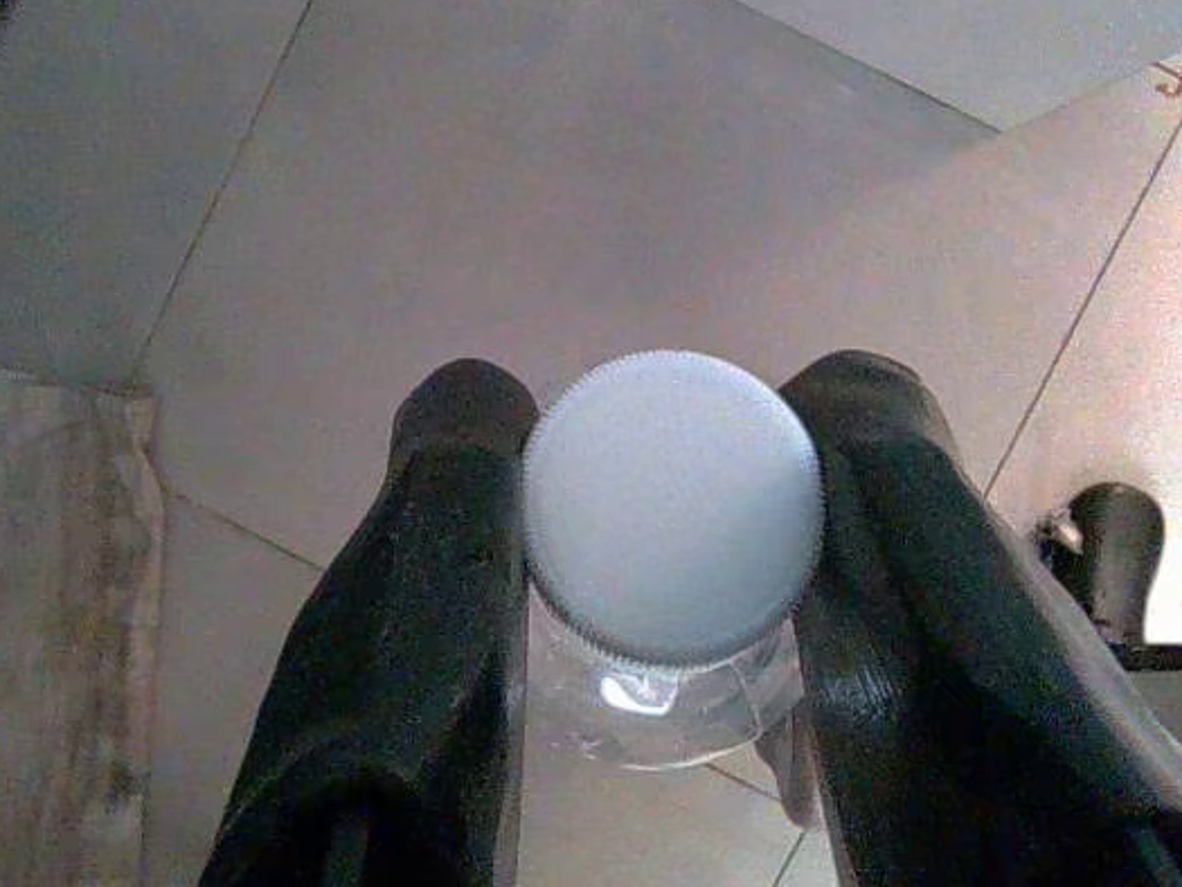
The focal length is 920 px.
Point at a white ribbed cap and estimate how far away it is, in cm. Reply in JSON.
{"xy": [669, 471], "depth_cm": 8.0}
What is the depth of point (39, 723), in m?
0.684
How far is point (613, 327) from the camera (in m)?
0.660
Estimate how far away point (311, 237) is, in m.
0.681
